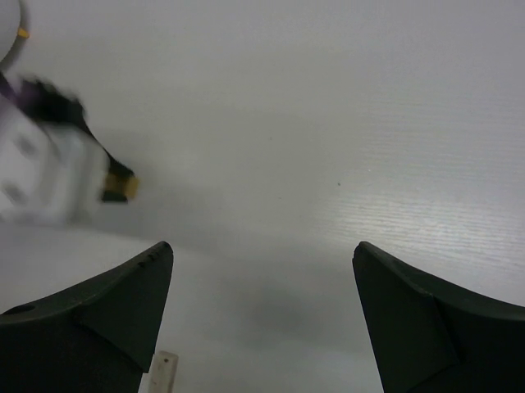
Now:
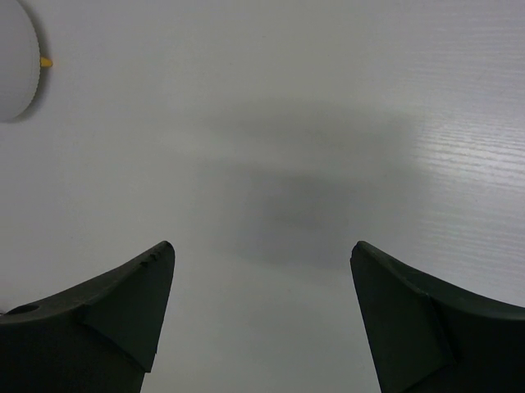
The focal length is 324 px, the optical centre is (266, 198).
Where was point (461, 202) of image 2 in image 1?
[356, 110]
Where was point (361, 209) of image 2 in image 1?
[280, 125]
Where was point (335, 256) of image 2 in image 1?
[259, 168]
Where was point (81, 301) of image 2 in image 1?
on the gripper
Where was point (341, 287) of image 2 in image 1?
[264, 197]
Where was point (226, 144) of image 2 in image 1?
[172, 85]
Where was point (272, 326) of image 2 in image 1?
[199, 247]
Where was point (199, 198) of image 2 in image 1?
[143, 133]
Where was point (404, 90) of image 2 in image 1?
[310, 35]
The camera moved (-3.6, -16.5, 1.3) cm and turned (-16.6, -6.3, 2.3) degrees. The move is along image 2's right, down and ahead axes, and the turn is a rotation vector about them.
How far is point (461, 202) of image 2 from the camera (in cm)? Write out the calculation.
Match in image 1: (356, 110)
Lens distortion: small
With the camera's turn undone = (356, 110) rotated by (16.6, 6.3, -2.3) degrees = (405, -15)
Parallax in y = -15 - 202 = -217 px
Pixels from centre = -15 - 198 = -213 px
Depth = (focal length * move down - pixels from centre * move ahead) / parallax = (324 * (-16.5) - (-213) * 1.3) / (-217) = (-5346 - (-276.9)) / (-217) = -5069.1 / (-217) = 23.4 cm
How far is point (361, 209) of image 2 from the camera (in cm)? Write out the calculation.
Match in image 1: (280, 125)
Lens distortion: small
With the camera's turn undone = (280, 125) rotated by (16.6, 6.3, -2.3) degrees = (315, 13)
Parallax in y = 13 - 209 = -196 px
Pixels from centre = 13 - 198 = -185 px
Depth = (focal length * move down - pixels from centre * move ahead) / parallax = (324 * (-16.5) - (-185) * 1.3) / (-196) = (-5346 - (-240.5)) / (-196) = -5105.5 / (-196) = 26.0 cm
